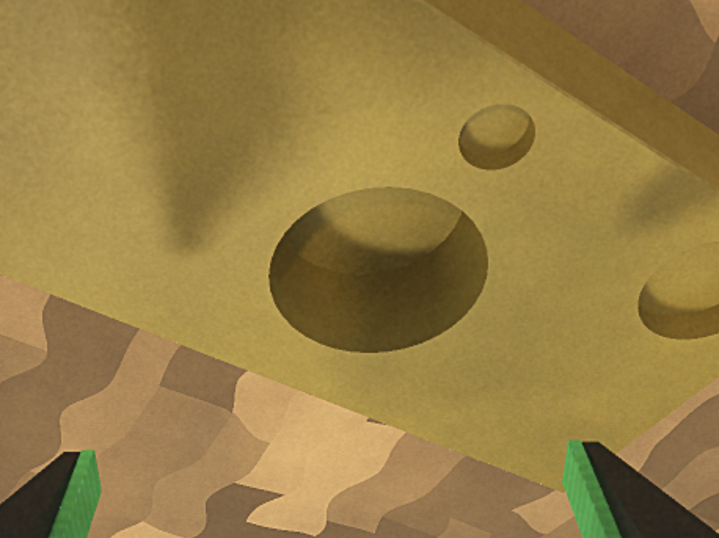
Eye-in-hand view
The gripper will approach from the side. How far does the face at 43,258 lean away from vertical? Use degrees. 90
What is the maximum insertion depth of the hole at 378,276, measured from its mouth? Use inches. 1.0
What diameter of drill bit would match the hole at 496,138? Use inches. 0.5
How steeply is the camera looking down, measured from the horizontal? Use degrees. 49
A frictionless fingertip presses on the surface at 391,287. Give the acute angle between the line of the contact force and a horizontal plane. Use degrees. 0
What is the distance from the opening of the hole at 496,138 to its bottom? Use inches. 0.2
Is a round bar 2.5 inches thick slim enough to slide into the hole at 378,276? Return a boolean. false
